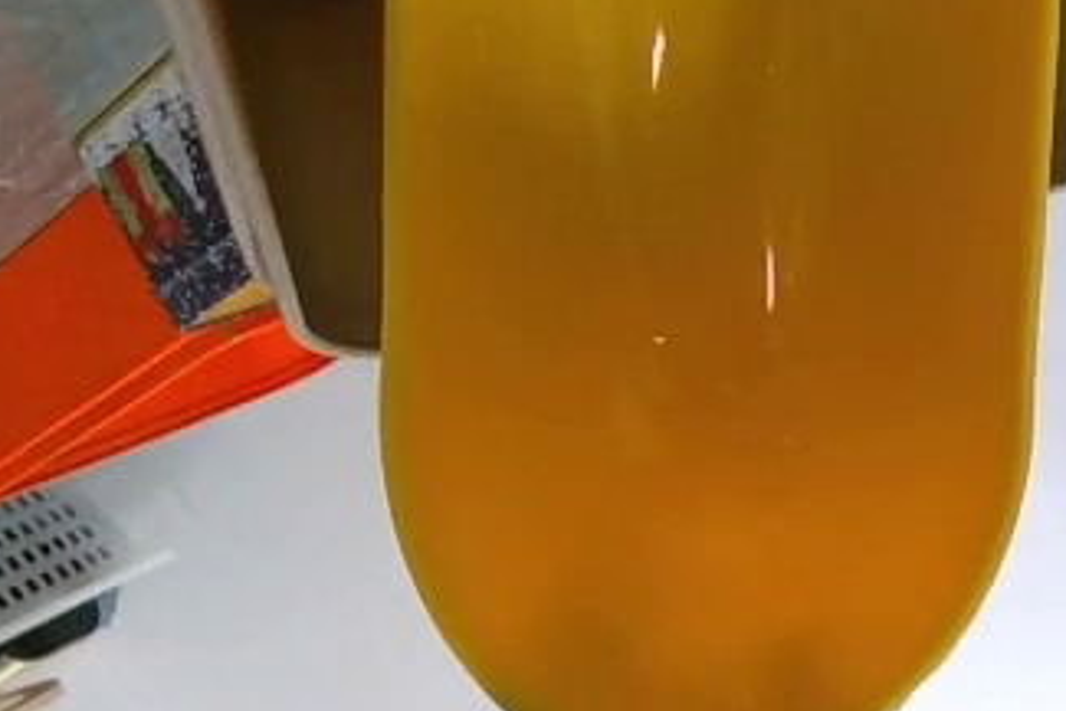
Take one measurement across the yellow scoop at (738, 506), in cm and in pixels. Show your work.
Actual size ≈ 4.8 cm
Opposite edges: (396, 503), (1015, 510)
Size in the image = √((1015 − 396)² + (510 − 503)²) = 619 px
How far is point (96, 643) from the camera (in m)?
0.811
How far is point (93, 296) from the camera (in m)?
0.394
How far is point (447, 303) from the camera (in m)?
0.094
